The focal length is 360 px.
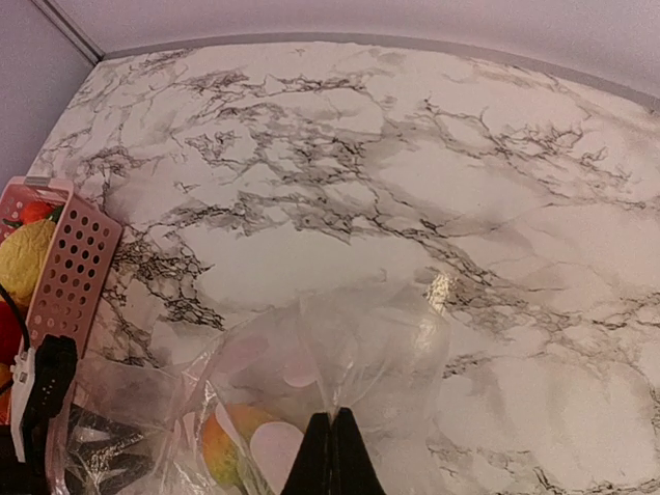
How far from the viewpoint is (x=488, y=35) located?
305 mm

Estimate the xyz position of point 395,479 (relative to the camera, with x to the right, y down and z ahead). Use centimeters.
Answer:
(4.5, 15.5, 20.2)

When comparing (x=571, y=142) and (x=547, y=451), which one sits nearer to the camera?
(x=547, y=451)

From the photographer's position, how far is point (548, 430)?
0.614ft

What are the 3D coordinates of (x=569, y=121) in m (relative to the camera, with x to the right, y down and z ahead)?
(0.214, -0.111, 0.256)

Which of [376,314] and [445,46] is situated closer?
[376,314]

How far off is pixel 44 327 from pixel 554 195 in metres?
0.453

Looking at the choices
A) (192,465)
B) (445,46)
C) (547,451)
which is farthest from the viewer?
(445,46)

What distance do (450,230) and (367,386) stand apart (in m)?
0.126

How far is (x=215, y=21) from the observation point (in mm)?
428

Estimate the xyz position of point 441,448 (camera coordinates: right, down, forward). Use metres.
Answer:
(0.074, 0.133, 0.203)

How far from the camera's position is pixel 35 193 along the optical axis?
0.329 m

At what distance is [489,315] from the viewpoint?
0.741 feet

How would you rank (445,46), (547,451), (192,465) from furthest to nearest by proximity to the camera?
(445,46) → (192,465) → (547,451)

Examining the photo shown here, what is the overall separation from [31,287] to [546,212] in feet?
1.456

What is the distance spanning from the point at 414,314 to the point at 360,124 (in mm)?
175

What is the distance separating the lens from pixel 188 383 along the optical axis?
262 mm

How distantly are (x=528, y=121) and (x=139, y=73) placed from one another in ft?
1.768

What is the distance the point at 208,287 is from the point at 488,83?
315 millimetres

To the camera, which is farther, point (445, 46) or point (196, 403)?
point (445, 46)

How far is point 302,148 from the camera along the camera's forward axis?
0.316 metres

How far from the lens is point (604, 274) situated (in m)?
0.210

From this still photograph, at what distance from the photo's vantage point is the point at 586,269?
215mm
